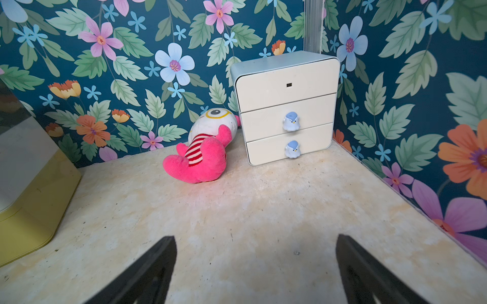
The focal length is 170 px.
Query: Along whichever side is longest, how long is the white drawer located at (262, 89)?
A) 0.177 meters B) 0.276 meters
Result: A
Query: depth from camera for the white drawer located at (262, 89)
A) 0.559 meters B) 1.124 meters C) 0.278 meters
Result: C
